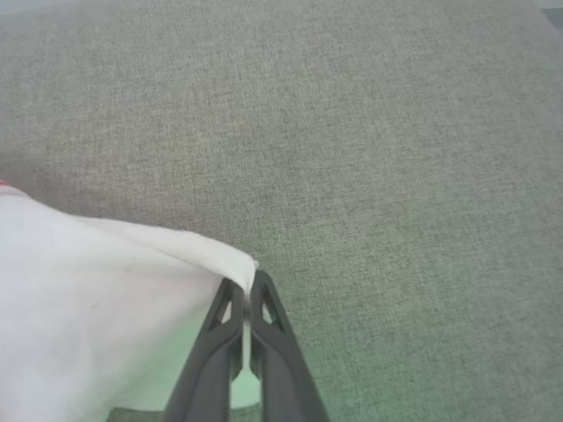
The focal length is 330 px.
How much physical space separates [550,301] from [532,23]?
0.165 meters

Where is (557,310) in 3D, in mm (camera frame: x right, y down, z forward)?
(106, 39, 137)

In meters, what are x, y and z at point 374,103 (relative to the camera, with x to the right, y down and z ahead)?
(0.044, -0.051, 0.166)

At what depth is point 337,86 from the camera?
168mm

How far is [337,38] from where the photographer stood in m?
0.183

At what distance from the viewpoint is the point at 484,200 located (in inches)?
5.97

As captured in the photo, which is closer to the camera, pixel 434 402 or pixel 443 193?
pixel 434 402

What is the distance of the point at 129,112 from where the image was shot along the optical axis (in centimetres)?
15.0

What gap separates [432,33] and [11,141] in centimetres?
22.1

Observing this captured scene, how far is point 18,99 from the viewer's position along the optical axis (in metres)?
0.148

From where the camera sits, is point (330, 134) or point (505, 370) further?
point (330, 134)

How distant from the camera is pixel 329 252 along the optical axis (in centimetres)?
13.4

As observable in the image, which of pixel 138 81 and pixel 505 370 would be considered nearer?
pixel 505 370

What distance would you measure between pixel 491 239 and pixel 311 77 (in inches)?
4.24

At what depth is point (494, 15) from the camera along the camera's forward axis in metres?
0.206

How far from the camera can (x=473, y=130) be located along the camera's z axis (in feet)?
0.546

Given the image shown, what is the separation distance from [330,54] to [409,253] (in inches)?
4.25

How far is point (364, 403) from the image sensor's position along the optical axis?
0.116m

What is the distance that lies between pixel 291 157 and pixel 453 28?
0.128m

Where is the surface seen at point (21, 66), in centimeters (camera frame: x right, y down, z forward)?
(-13.5, -7.6, 15.8)

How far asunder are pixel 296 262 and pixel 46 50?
17.2 centimetres
